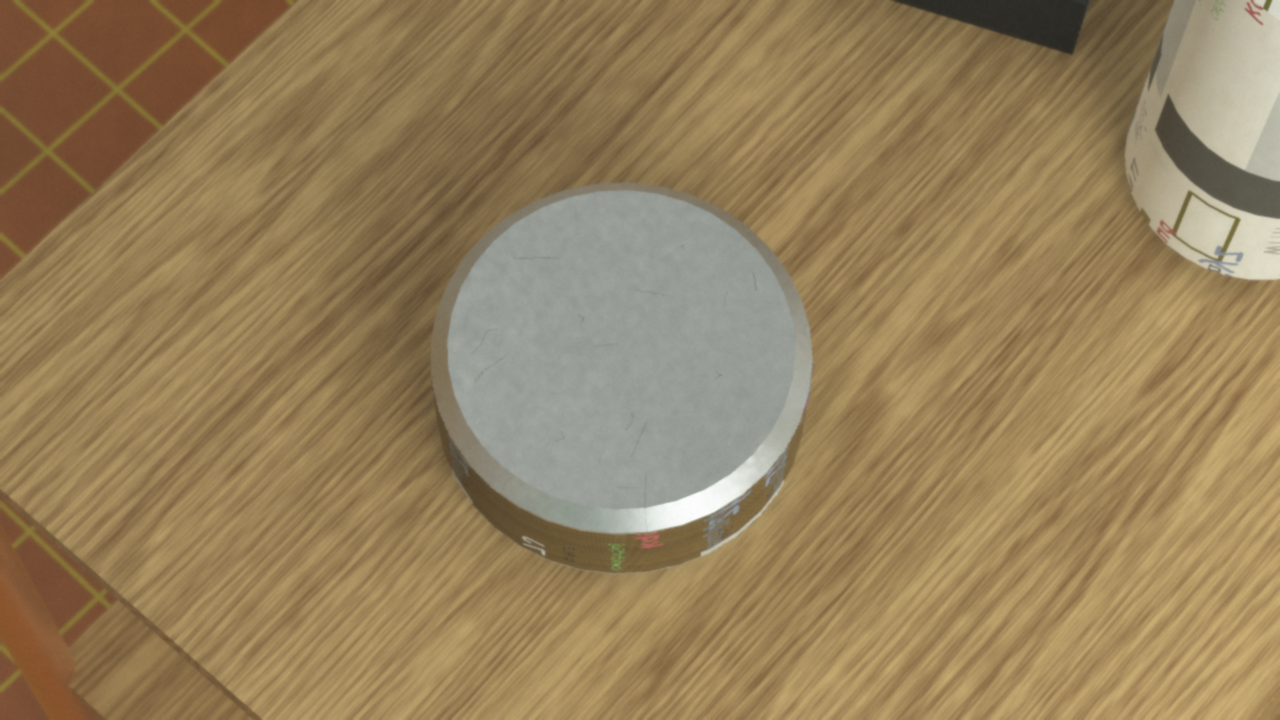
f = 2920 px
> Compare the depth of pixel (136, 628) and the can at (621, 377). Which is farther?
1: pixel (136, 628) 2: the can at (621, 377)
1
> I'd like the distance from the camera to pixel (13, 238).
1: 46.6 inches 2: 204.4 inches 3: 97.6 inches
1
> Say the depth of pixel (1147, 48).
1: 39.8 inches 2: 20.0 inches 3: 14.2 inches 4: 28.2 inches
4
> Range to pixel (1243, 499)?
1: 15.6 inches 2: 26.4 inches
2
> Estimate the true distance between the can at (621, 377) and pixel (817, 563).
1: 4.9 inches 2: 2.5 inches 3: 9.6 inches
2
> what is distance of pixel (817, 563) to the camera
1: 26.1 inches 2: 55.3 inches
1
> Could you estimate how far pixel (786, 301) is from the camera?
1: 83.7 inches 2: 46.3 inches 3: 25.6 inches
3
